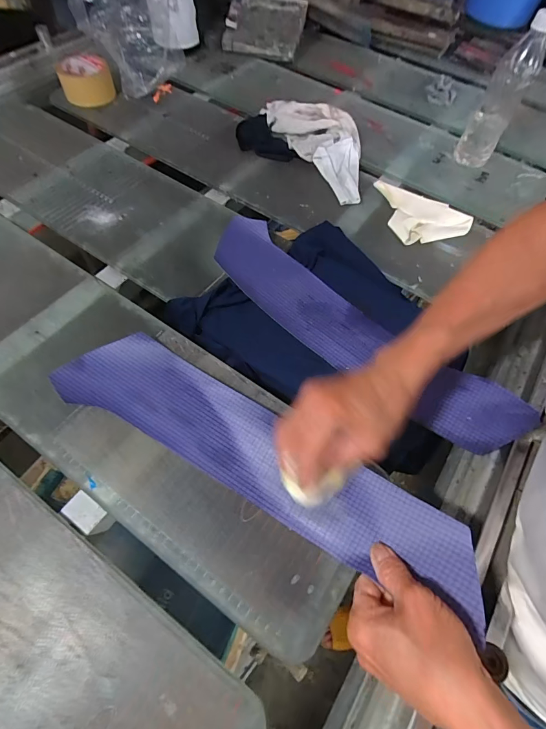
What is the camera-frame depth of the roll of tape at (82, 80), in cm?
68.9
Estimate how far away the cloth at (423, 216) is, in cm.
58.1
